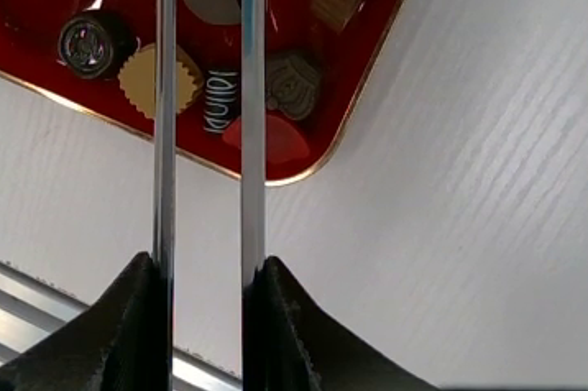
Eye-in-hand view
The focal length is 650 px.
A gripper closing on the chocolate at 96,45 needs an opening of about 2.8 cm.
The chocolate at 96,45 lies at roughly 24.7 cm from the camera.
